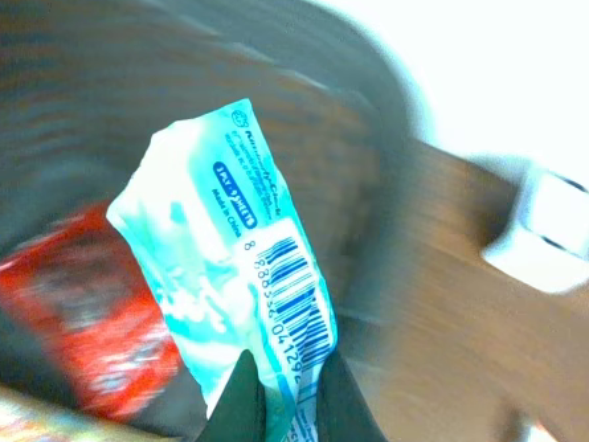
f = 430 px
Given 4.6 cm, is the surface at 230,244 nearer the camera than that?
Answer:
no
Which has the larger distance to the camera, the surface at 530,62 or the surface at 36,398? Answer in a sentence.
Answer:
Of the surface at 530,62 and the surface at 36,398, the more distant from the viewpoint is the surface at 530,62.
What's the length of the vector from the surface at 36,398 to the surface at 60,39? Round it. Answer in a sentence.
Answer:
The Euclidean distance from the surface at 36,398 to the surface at 60,39 measures 39 cm.
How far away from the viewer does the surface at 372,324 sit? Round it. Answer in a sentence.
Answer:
The distance between the lens and the surface at 372,324 is 48 cm.
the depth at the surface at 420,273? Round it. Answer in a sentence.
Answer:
Measured from the camera, the surface at 420,273 is 52 cm away.
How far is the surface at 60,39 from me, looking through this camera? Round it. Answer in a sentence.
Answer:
Judging by eye, the surface at 60,39 is 49 cm from the camera.
